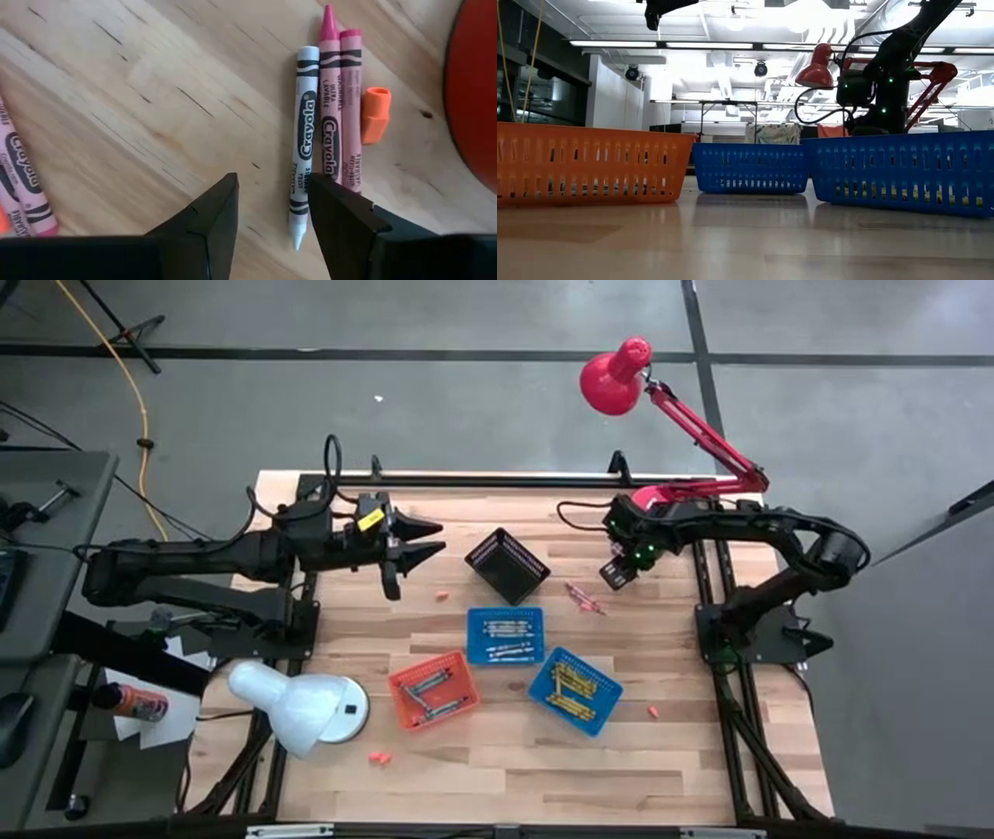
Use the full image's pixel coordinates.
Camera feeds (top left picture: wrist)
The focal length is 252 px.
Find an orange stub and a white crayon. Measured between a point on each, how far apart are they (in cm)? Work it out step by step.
Orange stub: pixel (374, 115), depth ≈ 10.6 cm
White crayon: pixel (301, 148), depth ≈ 10.8 cm
Gap in the image plane ≈ 3.3 cm
Depth gap = 10.8 - 10.6 = 0.2 cm
Total distance = sqrt(gap in the image plane^2 + depth gap^2) = sqrt(3.3^2 + 0.2^2) = 3.3 cm
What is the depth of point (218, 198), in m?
0.078
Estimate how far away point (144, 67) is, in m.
0.108
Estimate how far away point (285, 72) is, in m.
0.109
